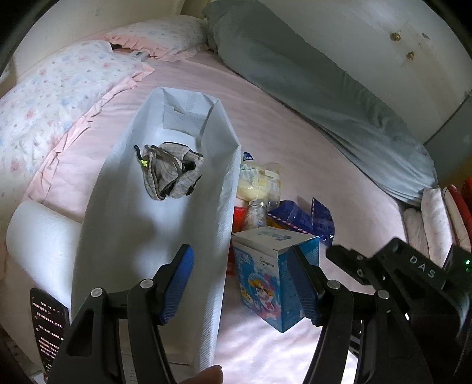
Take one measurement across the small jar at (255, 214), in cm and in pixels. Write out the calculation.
Actual size ≈ 3.2 cm
Edge pixels: (245, 214), (266, 215)
Size in the image = √((266 - 245)² + (215 - 214)²) = 21 px
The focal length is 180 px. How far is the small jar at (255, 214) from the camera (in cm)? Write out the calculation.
Depth = focal length · actual size / size in the image = 180 · 3.2 / 21 = 27.4 cm
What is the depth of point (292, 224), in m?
0.261
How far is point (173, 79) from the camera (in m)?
0.396
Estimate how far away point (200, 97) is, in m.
0.235
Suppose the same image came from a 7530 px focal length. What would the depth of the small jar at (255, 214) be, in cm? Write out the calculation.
Depth = focal length · actual size / size in the image = 7530 · 3.2 / 21 = 1147.4 cm
